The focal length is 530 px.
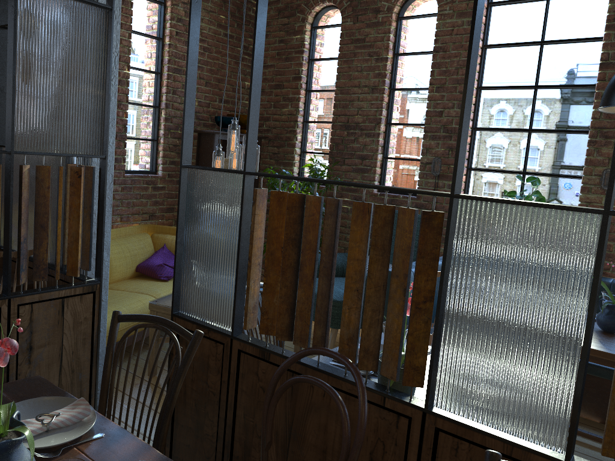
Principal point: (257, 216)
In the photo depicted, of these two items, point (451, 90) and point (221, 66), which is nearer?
point (451, 90)

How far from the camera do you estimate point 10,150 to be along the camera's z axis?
2105mm

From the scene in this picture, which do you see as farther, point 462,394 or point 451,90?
point 451,90

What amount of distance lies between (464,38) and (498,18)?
0.39m

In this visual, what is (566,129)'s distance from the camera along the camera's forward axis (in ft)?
13.4

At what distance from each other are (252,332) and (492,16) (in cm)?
361

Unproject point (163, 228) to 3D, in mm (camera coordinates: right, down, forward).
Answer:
(-864, 107, 4888)

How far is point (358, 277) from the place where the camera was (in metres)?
1.59

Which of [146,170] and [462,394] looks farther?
[146,170]

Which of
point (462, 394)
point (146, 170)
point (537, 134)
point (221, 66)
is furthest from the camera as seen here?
point (221, 66)

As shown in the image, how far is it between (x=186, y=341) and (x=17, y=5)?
1.47 m

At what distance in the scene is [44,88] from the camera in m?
2.19

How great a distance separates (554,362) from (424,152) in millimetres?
3441

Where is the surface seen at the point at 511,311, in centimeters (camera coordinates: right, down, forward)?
(64, 24, 133)

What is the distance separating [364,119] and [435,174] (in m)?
0.86

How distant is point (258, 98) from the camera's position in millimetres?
1840

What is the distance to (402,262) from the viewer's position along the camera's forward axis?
58.9 inches

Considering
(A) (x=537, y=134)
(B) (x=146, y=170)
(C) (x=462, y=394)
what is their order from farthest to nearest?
(B) (x=146, y=170) > (A) (x=537, y=134) > (C) (x=462, y=394)

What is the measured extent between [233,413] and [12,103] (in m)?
1.47

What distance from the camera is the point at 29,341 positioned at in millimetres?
2282

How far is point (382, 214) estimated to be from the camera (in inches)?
60.2

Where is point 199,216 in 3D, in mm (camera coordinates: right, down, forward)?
(-222, 1, 2043)

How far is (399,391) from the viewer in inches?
61.3
